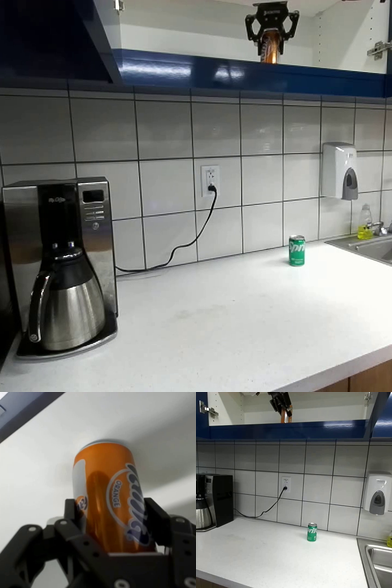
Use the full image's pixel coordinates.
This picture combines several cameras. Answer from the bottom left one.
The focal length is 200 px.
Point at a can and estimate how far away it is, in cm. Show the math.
Pixel: (108, 465)
Edges: (78, 507), (142, 492)
Size in the image = √((142 - 78)² + (507 - 492)²) = 66 px
Real size ≈ 4.8 cm
Distance = focal length · real size / size in the image = 200 · 4.8 / 66 = 14.5 cm
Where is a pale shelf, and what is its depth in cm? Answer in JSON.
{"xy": [18, 500], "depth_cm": 24.1}
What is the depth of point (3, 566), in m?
0.089
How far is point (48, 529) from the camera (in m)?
0.125
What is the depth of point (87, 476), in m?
0.150
